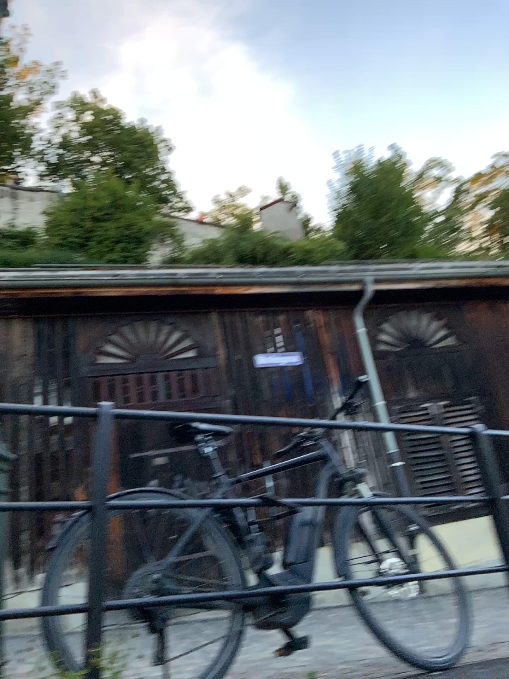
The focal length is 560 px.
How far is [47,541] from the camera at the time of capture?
5.79 feet

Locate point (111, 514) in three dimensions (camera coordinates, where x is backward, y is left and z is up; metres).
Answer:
(-1.95, 0.49, -0.63)

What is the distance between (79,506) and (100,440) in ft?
0.75

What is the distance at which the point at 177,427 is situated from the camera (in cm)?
242

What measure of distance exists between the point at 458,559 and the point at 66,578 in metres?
1.77

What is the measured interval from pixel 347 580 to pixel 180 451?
86 cm

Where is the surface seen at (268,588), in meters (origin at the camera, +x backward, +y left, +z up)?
(-2.08, -0.05, -0.94)

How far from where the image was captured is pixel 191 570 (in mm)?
2018

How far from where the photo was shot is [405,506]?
7.82 ft

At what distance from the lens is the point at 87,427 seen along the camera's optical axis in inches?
75.6

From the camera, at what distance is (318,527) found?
2303mm

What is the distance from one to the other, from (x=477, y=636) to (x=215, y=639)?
1254mm

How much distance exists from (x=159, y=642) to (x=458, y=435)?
1733mm

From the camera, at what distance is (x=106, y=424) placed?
6.47 ft

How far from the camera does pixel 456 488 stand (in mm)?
2650

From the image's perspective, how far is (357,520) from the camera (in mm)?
2324

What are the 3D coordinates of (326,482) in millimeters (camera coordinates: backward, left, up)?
(-2525, -325, -672)
